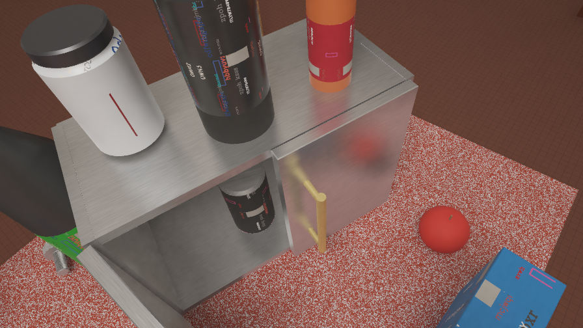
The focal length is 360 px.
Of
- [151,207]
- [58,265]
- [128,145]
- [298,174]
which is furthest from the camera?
[58,265]

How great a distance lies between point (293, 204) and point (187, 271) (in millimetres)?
223

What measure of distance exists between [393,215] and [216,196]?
0.291 metres

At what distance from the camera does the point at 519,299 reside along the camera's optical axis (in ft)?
1.117

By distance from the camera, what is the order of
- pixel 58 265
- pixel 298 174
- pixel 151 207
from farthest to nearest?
pixel 58 265
pixel 298 174
pixel 151 207

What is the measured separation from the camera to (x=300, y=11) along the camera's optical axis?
8.429ft

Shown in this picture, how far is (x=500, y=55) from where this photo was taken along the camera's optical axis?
213.9 cm

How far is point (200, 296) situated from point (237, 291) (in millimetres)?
52

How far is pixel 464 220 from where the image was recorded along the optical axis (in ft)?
1.652

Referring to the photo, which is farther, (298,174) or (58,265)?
(58,265)

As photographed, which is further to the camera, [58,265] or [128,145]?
[58,265]

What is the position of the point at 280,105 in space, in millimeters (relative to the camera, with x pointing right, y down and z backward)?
(-12, -63, -390)

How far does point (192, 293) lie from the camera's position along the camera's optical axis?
518 millimetres

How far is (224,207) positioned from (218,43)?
14.55 inches

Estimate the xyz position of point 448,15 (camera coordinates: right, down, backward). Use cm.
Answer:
(103.9, -97.9, -240.4)

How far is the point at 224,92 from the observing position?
308 mm

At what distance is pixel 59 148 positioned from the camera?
14.86 inches

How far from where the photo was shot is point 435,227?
0.500 meters

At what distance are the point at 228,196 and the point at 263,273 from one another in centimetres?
13.9

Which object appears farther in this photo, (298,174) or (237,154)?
(298,174)

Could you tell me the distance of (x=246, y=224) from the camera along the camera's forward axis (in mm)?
535

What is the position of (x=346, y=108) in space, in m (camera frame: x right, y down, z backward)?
(0.057, -0.058, -0.380)

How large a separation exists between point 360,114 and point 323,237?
16.6cm
